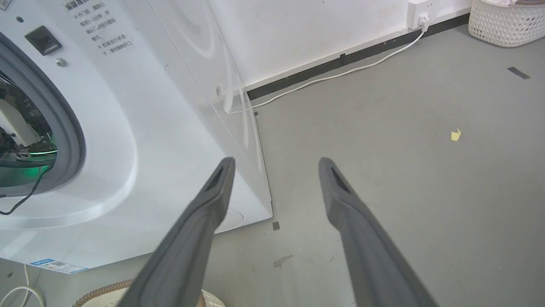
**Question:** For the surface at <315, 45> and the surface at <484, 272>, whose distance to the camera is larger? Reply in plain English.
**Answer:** Of the surface at <315, 45> and the surface at <484, 272>, the camera is farther from the surface at <315, 45>.

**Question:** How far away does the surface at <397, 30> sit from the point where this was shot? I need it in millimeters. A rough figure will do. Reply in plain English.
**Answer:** The camera sees the surface at <397, 30> at a depth of 747mm.

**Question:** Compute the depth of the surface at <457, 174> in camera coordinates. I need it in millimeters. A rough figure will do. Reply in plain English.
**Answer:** Relative to the camera, the surface at <457, 174> sits at a depth of 458mm.

